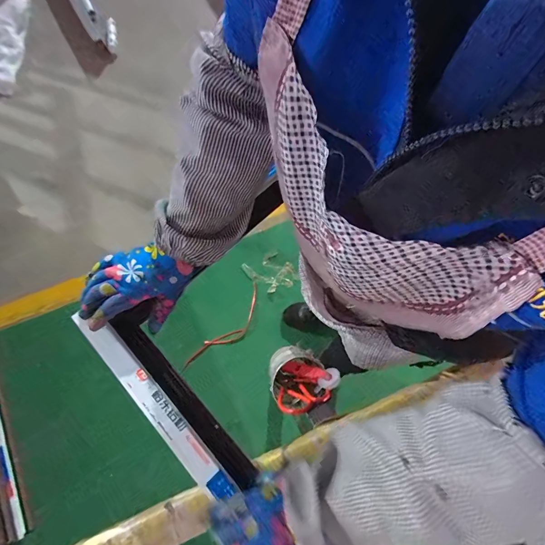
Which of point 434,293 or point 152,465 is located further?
point 152,465

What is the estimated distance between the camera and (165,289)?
0.420 m

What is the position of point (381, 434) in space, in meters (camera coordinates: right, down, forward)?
(0.119, 0.177, 0.357)

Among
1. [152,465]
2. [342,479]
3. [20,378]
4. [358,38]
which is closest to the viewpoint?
[358,38]

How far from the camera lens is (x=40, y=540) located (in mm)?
1116

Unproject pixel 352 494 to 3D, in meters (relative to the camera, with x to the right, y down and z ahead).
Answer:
(0.087, 0.240, 0.353)

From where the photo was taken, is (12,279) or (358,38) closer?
(358,38)

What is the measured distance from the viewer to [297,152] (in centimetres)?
23.1

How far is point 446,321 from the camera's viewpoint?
0.786 ft

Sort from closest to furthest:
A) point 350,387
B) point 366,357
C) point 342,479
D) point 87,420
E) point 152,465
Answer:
point 342,479 → point 366,357 → point 350,387 → point 87,420 → point 152,465

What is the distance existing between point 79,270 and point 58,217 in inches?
10.11

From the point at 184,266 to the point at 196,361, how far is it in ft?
2.806

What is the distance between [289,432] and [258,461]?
70.4 cm

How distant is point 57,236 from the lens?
4.684 feet

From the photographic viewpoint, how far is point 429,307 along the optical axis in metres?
0.247

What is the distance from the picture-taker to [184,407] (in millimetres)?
461

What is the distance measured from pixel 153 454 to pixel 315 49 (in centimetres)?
162.4

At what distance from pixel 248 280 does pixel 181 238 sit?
0.950 metres

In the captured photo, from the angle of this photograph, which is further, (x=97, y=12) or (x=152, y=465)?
(x=152, y=465)

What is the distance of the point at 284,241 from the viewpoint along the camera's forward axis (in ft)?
4.357

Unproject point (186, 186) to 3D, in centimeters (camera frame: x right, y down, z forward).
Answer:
(-10.2, -10.2, 38.6)

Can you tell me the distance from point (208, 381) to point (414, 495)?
3.120 ft

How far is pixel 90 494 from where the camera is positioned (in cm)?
121.1
